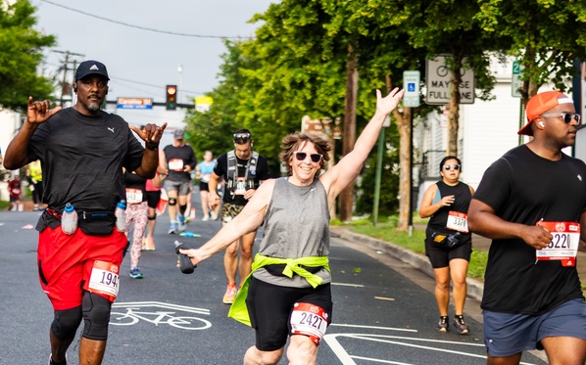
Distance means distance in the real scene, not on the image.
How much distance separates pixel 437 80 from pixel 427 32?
5.45 meters

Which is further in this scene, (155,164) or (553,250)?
(155,164)

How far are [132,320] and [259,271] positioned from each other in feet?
16.7

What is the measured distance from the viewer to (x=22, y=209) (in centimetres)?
4548

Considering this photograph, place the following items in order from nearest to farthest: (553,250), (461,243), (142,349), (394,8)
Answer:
(553,250)
(142,349)
(461,243)
(394,8)

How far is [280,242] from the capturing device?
699 centimetres

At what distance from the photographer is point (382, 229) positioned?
31053 mm

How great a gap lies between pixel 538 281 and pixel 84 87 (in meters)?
2.77

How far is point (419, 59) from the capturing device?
1060 inches

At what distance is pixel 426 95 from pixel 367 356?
15.0 meters

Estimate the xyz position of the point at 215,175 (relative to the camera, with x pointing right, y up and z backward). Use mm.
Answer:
(-919, 81, -14570)

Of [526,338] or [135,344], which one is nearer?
[526,338]

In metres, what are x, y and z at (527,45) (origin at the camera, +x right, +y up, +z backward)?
(3.40, 1.99, -18.07)

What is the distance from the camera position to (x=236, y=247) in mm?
14161

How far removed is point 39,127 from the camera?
7074mm

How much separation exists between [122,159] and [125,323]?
15.7ft

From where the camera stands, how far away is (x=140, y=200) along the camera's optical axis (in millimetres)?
16205

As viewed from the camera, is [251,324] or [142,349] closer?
[251,324]

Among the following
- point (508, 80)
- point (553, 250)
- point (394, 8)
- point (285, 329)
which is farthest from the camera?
point (508, 80)

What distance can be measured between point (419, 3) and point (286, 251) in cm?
1252

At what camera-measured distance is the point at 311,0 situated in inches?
1180

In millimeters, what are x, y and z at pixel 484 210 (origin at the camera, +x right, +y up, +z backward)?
(932, -139, -6024)

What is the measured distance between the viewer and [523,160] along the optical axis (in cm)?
612
